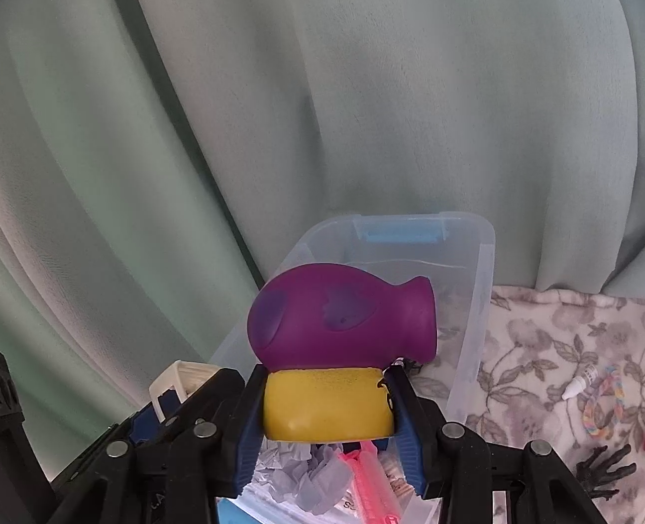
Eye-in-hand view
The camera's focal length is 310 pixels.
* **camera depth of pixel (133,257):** 0.27 meters
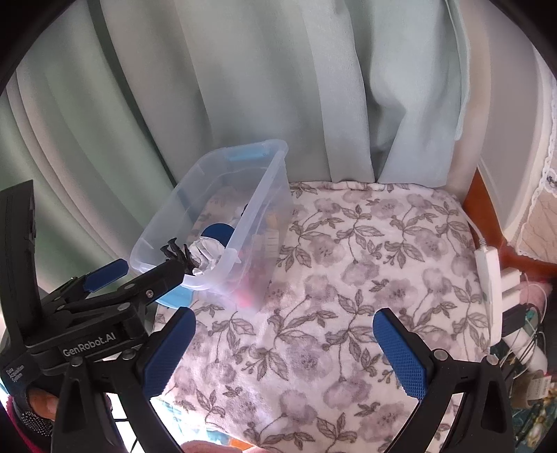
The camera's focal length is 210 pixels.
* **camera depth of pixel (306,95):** 0.32 meters
